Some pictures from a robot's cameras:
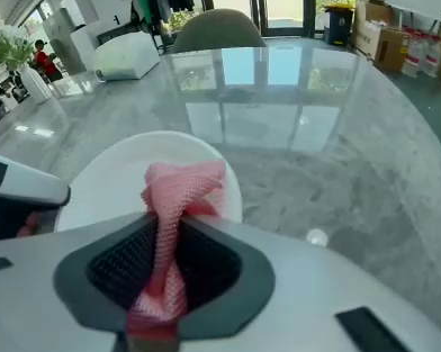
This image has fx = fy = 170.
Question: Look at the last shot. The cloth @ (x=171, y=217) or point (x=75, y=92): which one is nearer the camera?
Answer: the cloth @ (x=171, y=217)

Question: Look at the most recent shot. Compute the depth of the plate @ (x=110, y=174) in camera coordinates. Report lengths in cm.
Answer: around 14.4 centimeters

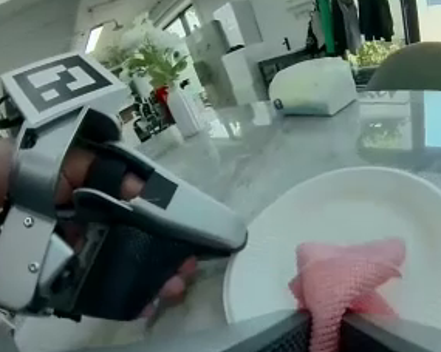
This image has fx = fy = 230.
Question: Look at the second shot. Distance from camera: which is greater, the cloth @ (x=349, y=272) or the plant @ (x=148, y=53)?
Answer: the plant

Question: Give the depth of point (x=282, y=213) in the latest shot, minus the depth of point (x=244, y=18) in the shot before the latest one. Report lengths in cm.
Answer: -21.0 centimeters

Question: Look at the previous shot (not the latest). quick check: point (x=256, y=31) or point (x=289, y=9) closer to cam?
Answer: point (x=256, y=31)

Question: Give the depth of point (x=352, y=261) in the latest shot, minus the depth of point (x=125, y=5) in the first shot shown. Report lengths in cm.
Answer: -148.4 centimeters

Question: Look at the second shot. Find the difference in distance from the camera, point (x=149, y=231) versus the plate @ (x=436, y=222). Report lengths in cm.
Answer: around 5.4 centimeters

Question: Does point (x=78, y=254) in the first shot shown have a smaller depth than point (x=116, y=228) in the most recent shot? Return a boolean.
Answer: true

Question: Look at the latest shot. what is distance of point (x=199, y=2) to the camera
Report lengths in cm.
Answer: around 390.8 centimeters

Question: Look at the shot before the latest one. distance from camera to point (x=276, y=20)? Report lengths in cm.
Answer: around 208.9 centimeters

